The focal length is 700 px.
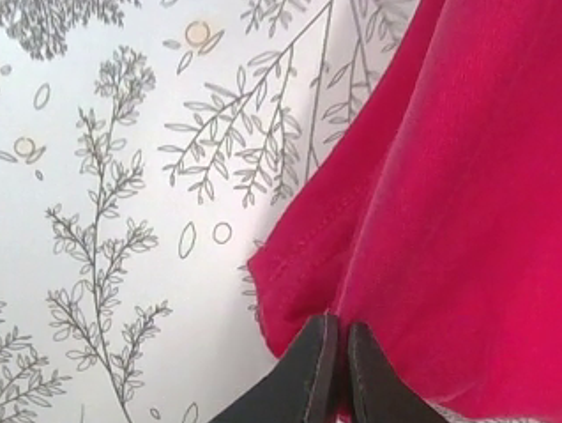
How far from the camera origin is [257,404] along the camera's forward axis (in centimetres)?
9.5

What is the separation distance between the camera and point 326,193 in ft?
0.672

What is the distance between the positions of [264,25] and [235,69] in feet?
0.054

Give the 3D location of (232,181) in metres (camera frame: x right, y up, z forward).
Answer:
(-0.015, 0.009, 0.221)

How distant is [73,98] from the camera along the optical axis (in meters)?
0.224

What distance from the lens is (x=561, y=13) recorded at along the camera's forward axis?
0.191m

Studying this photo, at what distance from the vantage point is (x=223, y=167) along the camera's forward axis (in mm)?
221

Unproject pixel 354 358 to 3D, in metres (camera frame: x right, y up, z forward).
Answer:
(0.012, -0.025, 0.114)

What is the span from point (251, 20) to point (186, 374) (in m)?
0.113

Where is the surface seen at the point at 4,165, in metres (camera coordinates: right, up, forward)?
(-0.086, 0.014, 0.225)

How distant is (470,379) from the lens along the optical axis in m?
0.195

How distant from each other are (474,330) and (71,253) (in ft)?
0.414

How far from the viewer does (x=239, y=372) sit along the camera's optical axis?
0.721 feet

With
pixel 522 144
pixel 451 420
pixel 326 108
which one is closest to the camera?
pixel 451 420

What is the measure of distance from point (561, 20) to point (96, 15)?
14.0cm

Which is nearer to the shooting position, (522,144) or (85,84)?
(522,144)

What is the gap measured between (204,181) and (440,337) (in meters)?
0.087

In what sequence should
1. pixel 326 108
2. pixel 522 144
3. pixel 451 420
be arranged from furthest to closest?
pixel 326 108 → pixel 522 144 → pixel 451 420

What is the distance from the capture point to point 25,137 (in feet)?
0.738

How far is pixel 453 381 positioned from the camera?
195mm

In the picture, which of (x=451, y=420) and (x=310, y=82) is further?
(x=310, y=82)

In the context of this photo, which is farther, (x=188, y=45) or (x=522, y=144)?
(x=188, y=45)

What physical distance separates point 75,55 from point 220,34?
0.149ft
